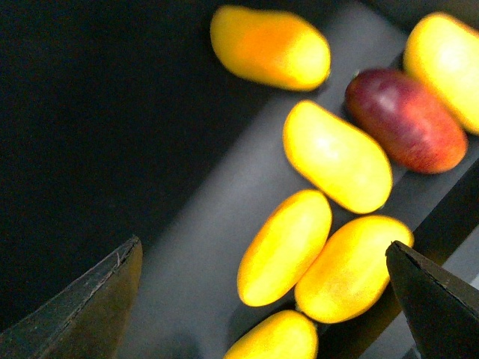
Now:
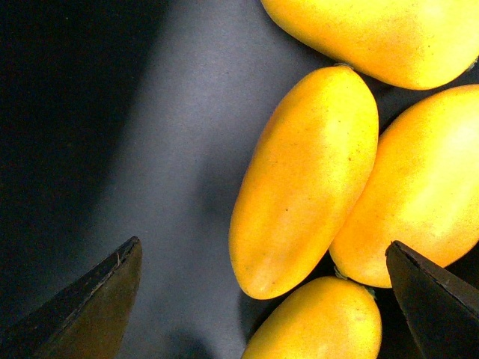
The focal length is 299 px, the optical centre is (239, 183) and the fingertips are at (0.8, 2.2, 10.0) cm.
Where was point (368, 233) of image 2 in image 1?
[316, 282]
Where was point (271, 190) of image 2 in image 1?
[267, 243]
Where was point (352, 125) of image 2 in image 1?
[314, 220]
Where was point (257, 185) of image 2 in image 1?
[262, 239]
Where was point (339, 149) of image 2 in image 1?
[305, 230]
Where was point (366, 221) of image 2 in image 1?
[316, 274]
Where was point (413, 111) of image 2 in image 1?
[350, 223]
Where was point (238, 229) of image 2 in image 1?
[246, 262]
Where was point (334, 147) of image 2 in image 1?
[302, 229]
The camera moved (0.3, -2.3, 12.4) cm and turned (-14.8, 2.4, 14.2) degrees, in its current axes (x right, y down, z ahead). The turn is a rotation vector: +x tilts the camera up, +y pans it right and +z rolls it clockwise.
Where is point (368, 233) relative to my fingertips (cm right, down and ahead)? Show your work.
In image 1: (316, 282)
Lens distortion: small
Without the rotation = (316, 282) rotated by (14.8, -2.4, -14.2) degrees = (311, 183)
Parallax in x = 311 − 368 = -57 px
Pixels from centre = 311 − 239 = 72 px
Depth = (focal length × move right − pixels from centre × move ahead) / parallax = (299 × 0.3 − 72 × 12.4) / (-57) = (89.7 − 892.8) / (-57) = -803.1 / (-57) = 14.1 cm
Right of the camera = (x − centre x) × depth / focal length = (368 − 239) × 14.1 / 299 = 6.1 cm
Down from the camera = (y − centre y) × depth / focal length = (233 − 183) × 14.1 / 299 = 2.4 cm
From the fingertips = (right, down, depth) − fingertips = (6.1, 2.4, 14.1) − (0.8, 2.2, 10.0) = (5.3, 0.2, 4.1) cm
Between the fingers? no
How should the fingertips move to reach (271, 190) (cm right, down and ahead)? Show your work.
In image 1: (267, 243)
Lens distortion: small
Without the rotation = (267, 243) rotated by (14.8, -2.4, -14.2) degrees = (258, 159)
Parallax in y = 159 − 190 = -31 px
Pixels from centre = 159 − 183 = -24 px
Depth = (focal length × move down − pixels from centre × move ahead) / parallax = (299 × (-2.3) − (-24) × 12.4) / (-31) = (-687.7 − (-297.6)) / (-31) = -390.1 / (-31) = 12.6 cm
Right of the camera = (x − centre x) × depth / focal length = (271 − 239) × 12.6 / 299 = 1.3 cm
Down from the camera = (y − centre y) × depth / focal length = (190 − 183) × 12.6 / 299 = 0.3 cm
From the fingertips = (right, down, depth) − fingertips = (1.3, 0.3, 12.6) − (0.8, 2.2, 10.0) = (0.5, -1.9, 2.6) cm
Between the fingers? no
